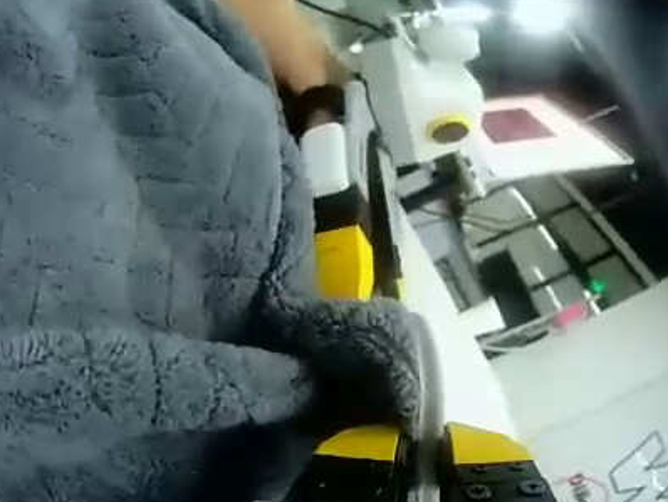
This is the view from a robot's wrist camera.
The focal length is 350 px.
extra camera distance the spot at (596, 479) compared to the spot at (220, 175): 5 feet.
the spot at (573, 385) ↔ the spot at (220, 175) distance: 9 feet.
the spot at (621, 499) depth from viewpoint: 4 feet.
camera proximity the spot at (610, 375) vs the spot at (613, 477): The spot at (613, 477).
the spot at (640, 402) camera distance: 5 feet.
